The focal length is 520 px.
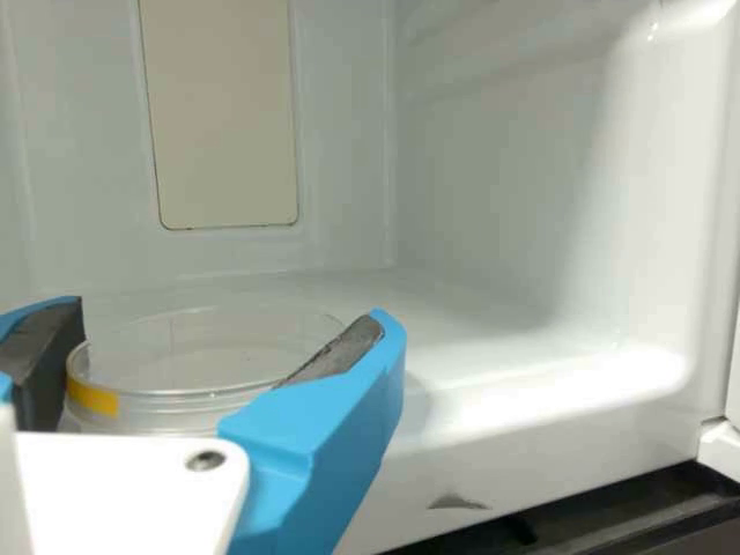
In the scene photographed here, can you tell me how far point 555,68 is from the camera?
0.214 m

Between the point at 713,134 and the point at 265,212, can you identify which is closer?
the point at 713,134

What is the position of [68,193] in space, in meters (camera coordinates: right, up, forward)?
(-0.183, 0.050, 0.319)

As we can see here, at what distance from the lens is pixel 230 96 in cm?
32.5

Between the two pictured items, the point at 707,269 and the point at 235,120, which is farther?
the point at 235,120

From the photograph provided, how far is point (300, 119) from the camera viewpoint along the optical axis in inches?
13.37

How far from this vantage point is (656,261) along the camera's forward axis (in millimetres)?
178

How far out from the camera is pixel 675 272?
0.172m

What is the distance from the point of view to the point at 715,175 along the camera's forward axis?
0.523 ft

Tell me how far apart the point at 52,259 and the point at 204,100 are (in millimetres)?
137

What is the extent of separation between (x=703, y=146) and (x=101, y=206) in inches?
12.47

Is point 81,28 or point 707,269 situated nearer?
point 707,269

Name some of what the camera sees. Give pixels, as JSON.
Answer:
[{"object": "clear petri dish", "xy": [209, 352]}]

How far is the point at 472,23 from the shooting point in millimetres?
266

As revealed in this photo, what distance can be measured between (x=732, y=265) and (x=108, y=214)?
1.066ft

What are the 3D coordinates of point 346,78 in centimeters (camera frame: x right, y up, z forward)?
(-1.5, 12.8, 33.7)

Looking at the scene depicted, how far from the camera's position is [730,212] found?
0.528 feet

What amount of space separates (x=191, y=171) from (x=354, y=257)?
0.401ft
